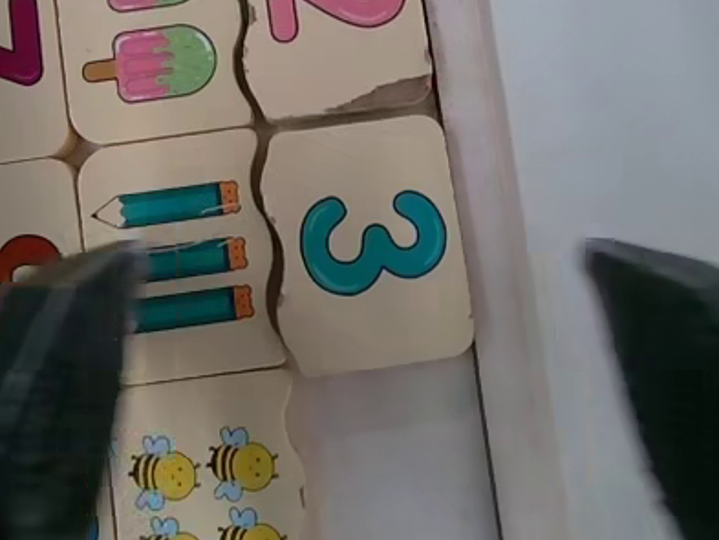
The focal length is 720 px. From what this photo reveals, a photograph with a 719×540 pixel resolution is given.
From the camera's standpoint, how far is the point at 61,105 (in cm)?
10.2

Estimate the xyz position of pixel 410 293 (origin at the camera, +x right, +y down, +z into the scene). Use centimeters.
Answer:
(0.7, 0.3, 10.6)

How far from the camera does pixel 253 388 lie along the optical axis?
106 mm

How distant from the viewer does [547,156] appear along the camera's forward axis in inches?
4.30

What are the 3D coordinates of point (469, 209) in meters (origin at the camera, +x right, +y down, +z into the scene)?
(0.016, -0.009, 0.108)

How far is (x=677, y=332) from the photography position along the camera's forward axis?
83mm

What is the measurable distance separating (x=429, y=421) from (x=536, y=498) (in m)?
0.020

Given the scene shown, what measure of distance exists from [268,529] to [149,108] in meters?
0.065

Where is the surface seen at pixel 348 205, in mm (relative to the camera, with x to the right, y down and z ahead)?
(-2, -9, 105)

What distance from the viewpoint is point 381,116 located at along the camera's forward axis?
106 mm

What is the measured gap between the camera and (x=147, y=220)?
0.103 meters

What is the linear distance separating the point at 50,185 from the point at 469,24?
68 millimetres

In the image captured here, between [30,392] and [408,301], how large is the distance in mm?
56

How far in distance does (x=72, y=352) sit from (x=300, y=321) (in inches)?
1.40

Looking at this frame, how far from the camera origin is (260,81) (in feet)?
0.342

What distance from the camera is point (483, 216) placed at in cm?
10.8

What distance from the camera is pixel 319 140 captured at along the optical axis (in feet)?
0.344

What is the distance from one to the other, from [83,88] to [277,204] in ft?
0.113
